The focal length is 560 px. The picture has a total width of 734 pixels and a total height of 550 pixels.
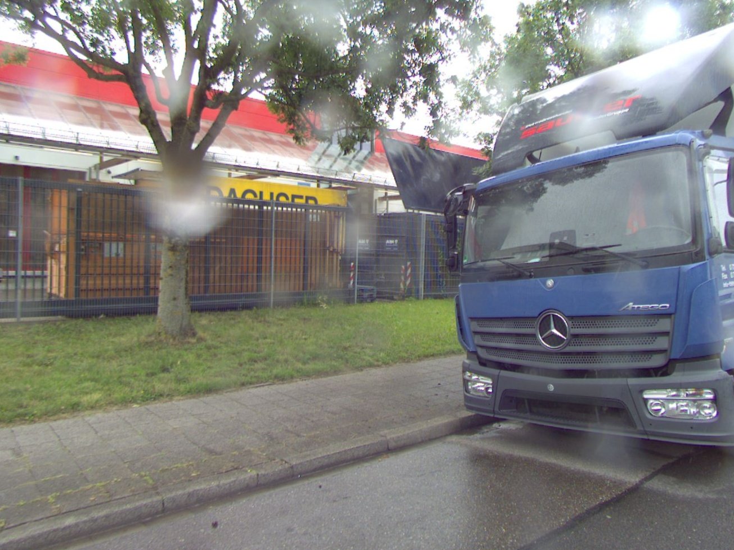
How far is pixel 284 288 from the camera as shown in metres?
13.7

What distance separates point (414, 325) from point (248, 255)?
13.8ft

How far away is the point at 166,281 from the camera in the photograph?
329 inches

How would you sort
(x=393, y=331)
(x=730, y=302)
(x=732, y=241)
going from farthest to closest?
(x=393, y=331) > (x=732, y=241) > (x=730, y=302)

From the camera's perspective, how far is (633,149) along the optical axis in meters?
4.28

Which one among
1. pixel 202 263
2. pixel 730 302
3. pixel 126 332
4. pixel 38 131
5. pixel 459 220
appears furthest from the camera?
pixel 38 131

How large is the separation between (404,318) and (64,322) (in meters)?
6.59

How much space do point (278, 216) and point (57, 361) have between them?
7364 millimetres

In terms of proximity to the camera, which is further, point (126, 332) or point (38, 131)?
point (38, 131)

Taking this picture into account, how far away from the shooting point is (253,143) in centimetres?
2902

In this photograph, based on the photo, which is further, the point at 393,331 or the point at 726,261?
the point at 393,331

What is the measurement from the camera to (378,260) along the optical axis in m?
17.4

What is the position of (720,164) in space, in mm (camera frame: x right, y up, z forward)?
(3076, 928, 4924)

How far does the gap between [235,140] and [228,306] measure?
18319mm

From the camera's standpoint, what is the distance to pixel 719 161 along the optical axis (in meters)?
5.01

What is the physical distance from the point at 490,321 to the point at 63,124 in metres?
23.0

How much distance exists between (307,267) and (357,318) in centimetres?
289

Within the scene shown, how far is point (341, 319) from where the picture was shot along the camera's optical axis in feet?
37.5

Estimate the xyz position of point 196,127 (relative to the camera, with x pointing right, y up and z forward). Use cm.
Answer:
(-252, 210, 812)

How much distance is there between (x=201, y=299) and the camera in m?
11.8

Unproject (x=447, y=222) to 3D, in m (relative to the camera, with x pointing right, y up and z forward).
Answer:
(0.83, 0.52, 5.85)

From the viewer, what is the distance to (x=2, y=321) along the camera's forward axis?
379 inches

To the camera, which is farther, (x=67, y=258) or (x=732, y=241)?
(x=67, y=258)
